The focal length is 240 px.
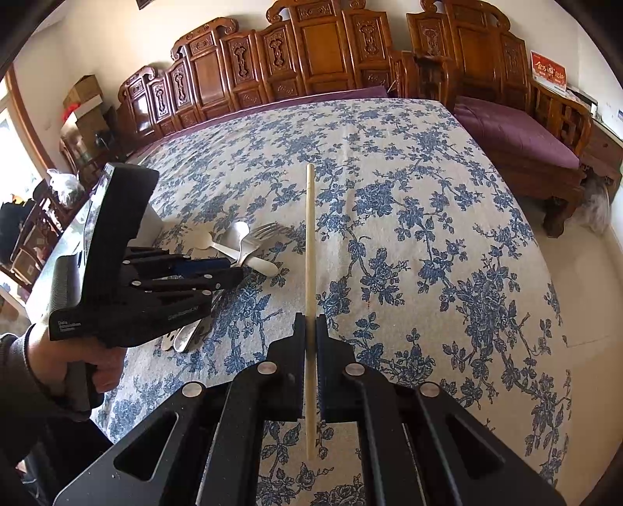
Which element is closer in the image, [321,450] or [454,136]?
[321,450]

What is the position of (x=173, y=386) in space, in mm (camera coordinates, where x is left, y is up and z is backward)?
(127, -116, -175)

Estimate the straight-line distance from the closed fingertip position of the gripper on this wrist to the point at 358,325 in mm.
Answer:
67

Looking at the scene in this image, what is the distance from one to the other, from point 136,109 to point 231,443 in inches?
85.71

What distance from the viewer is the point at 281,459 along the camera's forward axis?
0.13 meters

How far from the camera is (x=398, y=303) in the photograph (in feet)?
0.61

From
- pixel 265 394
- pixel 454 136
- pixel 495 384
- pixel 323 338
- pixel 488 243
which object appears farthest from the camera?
pixel 454 136

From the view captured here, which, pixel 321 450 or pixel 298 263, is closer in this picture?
pixel 321 450

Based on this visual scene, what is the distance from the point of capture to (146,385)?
0.18m

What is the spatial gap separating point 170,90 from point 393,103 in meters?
1.53

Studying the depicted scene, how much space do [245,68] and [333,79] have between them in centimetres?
50.4

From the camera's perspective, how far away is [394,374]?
0.15 metres

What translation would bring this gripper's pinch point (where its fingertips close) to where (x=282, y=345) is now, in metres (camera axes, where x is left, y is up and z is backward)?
(0.013, 0.002, 0.034)

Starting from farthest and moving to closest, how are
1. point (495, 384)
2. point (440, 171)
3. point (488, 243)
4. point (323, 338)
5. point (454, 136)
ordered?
point (454, 136)
point (440, 171)
point (488, 243)
point (495, 384)
point (323, 338)

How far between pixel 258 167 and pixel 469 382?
40.2 centimetres

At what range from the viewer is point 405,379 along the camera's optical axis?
0.15m

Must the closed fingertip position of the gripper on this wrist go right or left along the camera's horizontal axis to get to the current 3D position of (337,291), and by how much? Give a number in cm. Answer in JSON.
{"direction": "right", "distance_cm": 2.2}

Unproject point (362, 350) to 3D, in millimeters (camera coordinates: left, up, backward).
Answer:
(-40, -66, -170)

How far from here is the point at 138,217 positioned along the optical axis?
105 mm

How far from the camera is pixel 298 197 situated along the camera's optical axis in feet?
0.97

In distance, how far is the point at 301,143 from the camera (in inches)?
15.67

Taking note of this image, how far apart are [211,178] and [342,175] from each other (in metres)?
0.24

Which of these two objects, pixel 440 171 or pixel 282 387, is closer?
pixel 282 387

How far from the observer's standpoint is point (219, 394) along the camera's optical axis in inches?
2.77

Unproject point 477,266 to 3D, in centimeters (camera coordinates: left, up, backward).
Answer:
(-15.8, -0.4, -18.7)

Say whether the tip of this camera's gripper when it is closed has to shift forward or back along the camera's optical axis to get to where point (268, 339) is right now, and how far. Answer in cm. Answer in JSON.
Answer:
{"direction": "forward", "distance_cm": 6.2}

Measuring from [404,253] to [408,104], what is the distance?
0.48 m
